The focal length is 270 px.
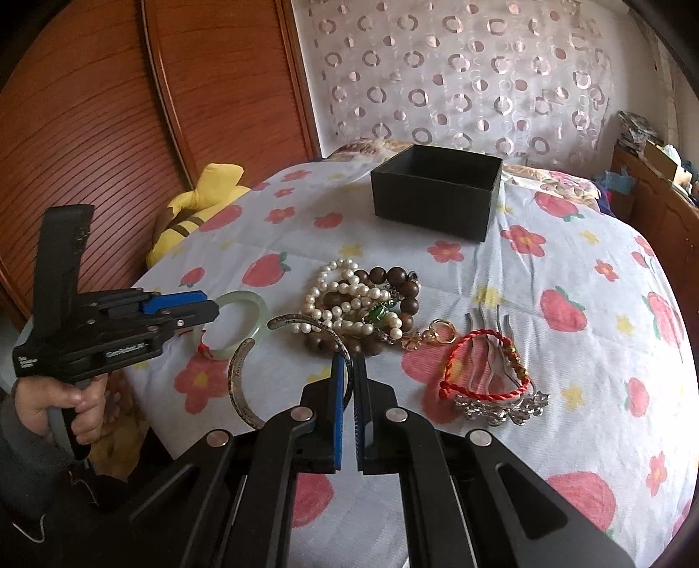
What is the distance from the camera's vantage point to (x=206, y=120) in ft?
2.246

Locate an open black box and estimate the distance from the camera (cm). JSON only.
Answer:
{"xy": [437, 190], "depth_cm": 22.9}

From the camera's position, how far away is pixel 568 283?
18.7 cm

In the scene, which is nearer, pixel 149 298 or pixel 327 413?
pixel 327 413

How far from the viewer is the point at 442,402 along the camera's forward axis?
144 mm

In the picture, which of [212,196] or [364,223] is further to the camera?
[212,196]

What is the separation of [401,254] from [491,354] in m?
0.125

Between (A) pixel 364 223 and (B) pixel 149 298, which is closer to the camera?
(B) pixel 149 298

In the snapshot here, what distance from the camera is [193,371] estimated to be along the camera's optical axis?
0.182 metres

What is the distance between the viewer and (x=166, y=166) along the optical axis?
64.0 cm

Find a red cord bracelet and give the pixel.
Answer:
(485, 363)

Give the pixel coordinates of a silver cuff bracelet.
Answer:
[245, 385]

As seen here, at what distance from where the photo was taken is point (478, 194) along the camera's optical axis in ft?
0.682

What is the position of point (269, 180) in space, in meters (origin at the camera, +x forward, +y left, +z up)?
(0.455, 0.147, 0.213)

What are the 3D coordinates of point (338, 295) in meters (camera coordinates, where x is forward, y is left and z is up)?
(0.197, 0.007, -0.001)

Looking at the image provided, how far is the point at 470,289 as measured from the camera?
203 millimetres

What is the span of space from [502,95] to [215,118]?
1801 millimetres

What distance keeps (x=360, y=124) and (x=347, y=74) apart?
467 millimetres

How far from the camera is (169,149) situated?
628 millimetres

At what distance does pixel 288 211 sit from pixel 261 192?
117mm
